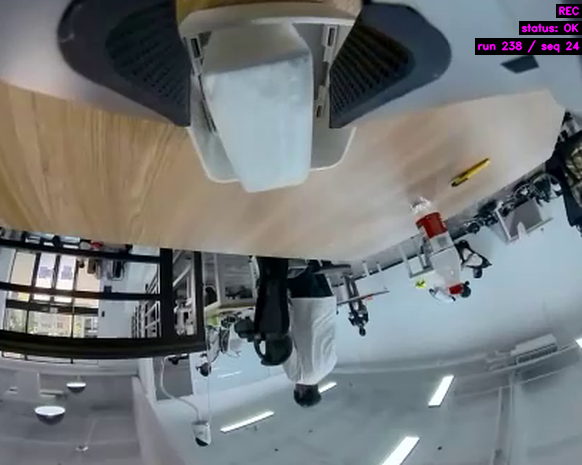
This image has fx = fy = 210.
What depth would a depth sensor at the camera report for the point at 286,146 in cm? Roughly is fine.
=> 12 centimetres.
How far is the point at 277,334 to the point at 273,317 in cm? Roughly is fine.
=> 9 centimetres.
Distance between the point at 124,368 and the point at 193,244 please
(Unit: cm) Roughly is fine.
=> 596 centimetres.
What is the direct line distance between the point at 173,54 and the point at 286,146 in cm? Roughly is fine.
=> 8 centimetres.
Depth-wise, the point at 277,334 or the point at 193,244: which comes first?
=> The point at 193,244.
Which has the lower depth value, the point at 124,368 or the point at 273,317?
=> The point at 273,317.
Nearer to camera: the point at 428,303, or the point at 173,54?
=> The point at 173,54.
